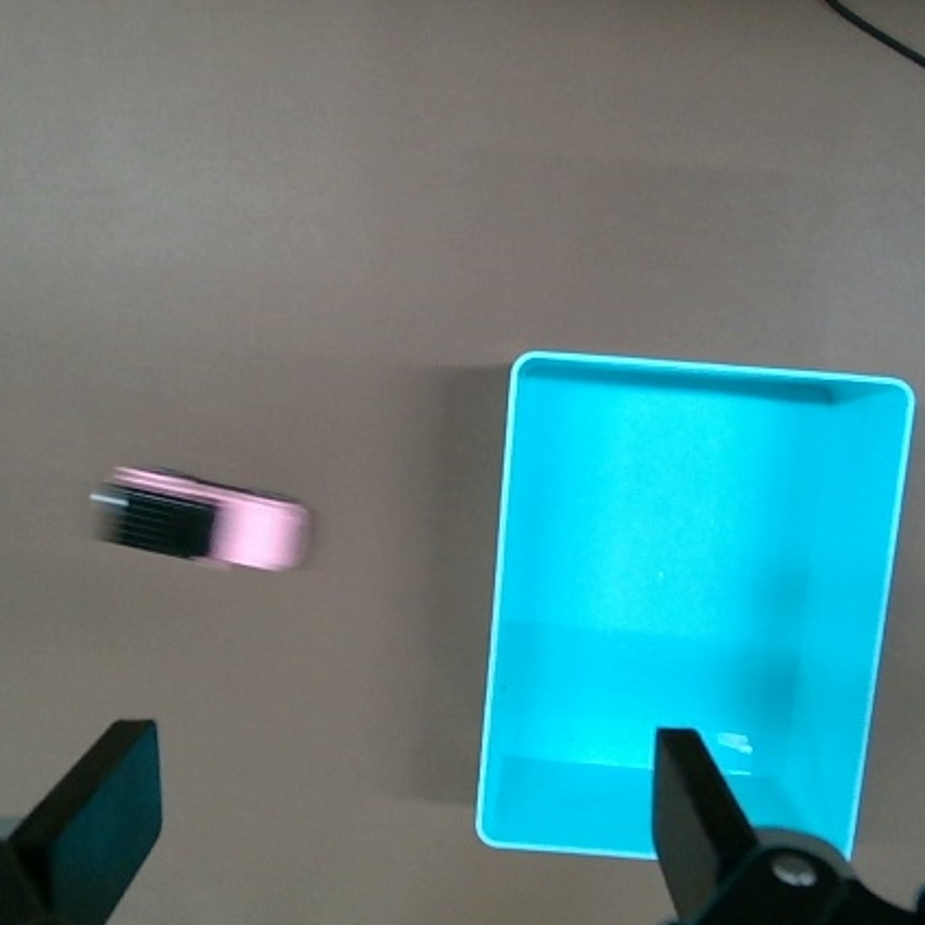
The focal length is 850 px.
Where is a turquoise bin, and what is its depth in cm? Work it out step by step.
Location: (699, 518)
Endpoints: (496, 596), (883, 627)
Size in pixels = √((883 - 496)² + (627 - 596)²) = 388 px
Real size ≈ 25.9 cm
Depth = focal length · real size / size in pixels = 850 · 25.9 / 388 = 56.7 cm
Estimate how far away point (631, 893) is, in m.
0.649
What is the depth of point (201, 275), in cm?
60.2
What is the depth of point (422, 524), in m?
0.619
